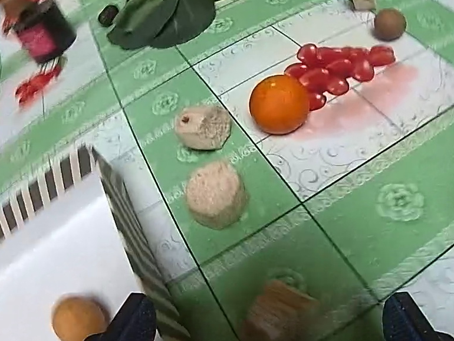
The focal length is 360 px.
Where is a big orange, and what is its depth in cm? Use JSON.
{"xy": [278, 100], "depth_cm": 17.9}
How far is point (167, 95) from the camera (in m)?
0.235
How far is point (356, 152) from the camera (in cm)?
18.3
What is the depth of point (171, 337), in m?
0.125
